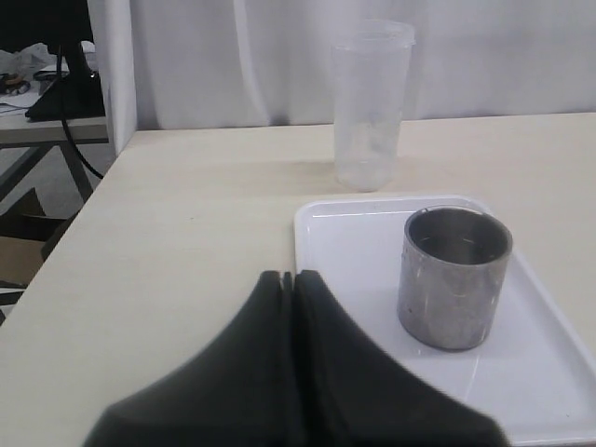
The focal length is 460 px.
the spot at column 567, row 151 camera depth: 57.8cm
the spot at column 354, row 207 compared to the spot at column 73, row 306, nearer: The spot at column 73, row 306
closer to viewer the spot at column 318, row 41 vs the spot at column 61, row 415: The spot at column 61, row 415
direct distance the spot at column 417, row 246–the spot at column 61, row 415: 26.8cm
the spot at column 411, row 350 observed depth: 33.2cm
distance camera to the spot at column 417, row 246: 34.0cm
